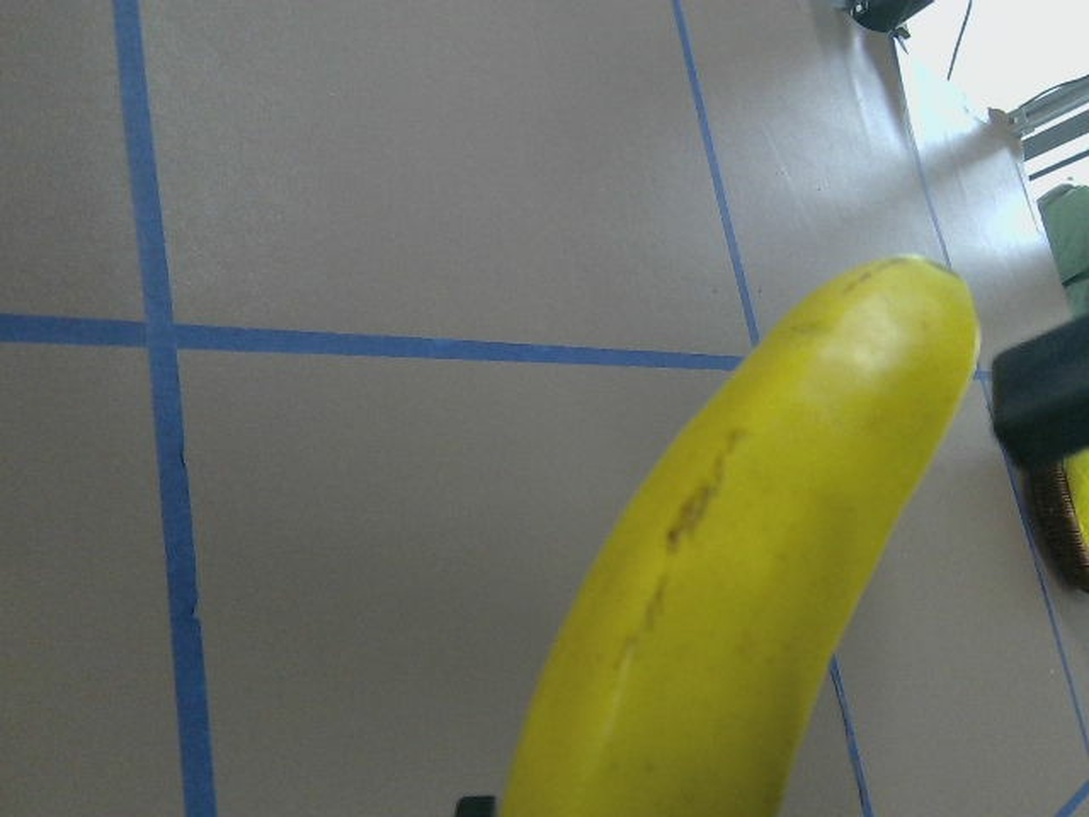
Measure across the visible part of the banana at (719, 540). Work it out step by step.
Actual size ≈ 3.9 cm
Endpoints: (631, 501), (855, 601)
Size in the image = √((855 − 631)² + (601 − 501)²) = 245 px
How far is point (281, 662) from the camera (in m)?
0.295
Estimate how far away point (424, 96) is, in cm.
41.8
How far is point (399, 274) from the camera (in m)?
0.377
